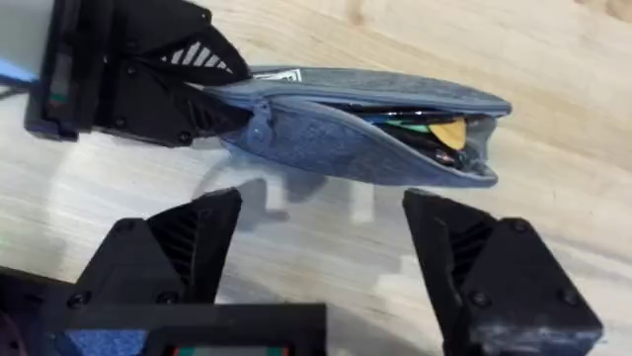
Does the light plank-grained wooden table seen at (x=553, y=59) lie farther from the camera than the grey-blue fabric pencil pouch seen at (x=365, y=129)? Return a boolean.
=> true
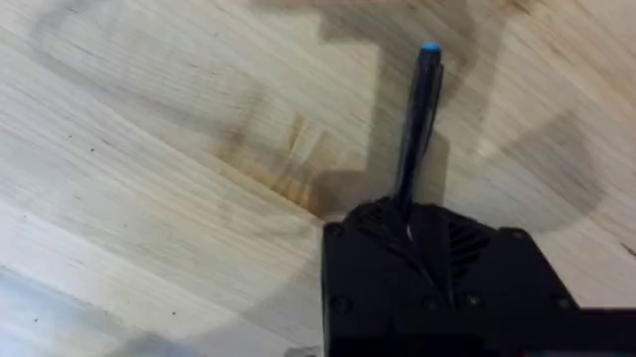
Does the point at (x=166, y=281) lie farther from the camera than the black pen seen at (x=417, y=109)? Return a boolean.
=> true
